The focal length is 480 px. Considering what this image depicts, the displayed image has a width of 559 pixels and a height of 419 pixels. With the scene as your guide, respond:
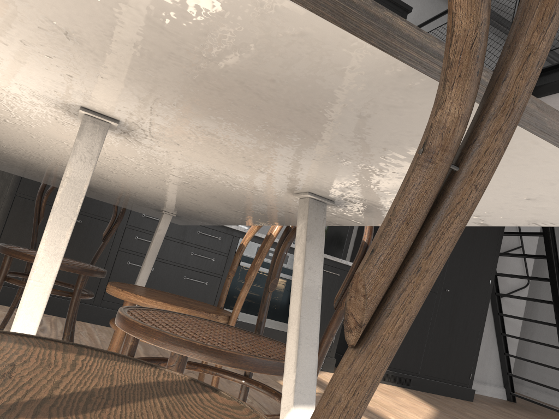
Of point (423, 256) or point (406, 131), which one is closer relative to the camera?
point (423, 256)

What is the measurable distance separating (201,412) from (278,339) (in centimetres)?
356

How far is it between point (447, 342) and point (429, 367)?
12.3 inches

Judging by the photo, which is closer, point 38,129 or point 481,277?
point 38,129

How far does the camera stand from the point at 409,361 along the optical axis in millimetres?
4475

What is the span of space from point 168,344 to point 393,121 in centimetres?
62

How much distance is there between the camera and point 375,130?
46 cm

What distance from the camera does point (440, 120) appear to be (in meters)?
0.27

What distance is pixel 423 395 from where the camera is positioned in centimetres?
430

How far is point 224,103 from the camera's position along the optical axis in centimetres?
50

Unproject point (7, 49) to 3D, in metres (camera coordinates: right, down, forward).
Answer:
(-0.29, -0.18, 0.52)

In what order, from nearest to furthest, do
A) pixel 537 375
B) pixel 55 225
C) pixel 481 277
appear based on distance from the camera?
pixel 55 225
pixel 481 277
pixel 537 375

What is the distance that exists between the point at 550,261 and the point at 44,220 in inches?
185

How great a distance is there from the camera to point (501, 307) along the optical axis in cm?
571

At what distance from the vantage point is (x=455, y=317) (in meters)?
4.72

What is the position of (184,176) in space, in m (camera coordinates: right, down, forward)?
(-0.20, -0.08, 1.00)

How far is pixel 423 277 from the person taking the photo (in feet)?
0.87

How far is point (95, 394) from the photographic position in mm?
433

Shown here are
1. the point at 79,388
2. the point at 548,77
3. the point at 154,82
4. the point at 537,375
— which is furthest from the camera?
the point at 537,375

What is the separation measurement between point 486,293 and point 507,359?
4.66ft

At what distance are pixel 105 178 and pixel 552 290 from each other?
497 centimetres

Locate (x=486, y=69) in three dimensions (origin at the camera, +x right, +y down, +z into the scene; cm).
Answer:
(15, -11, 36)

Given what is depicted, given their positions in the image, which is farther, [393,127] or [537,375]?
[537,375]
